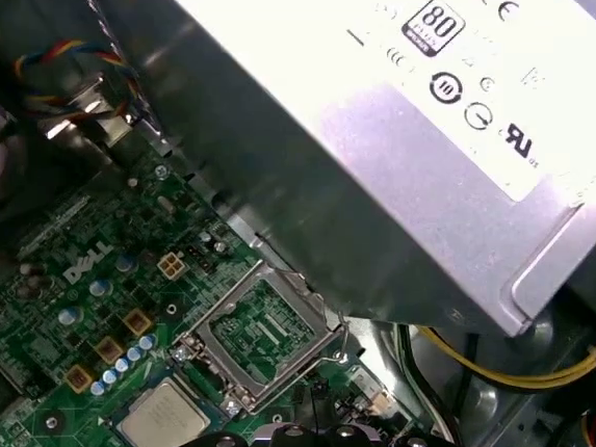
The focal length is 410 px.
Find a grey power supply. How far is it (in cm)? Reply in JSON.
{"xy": [391, 143], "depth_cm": 7.6}
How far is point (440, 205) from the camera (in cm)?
7.5
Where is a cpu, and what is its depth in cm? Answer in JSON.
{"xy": [164, 419], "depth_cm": 19.1}
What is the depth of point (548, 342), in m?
0.23
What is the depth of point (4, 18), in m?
0.13
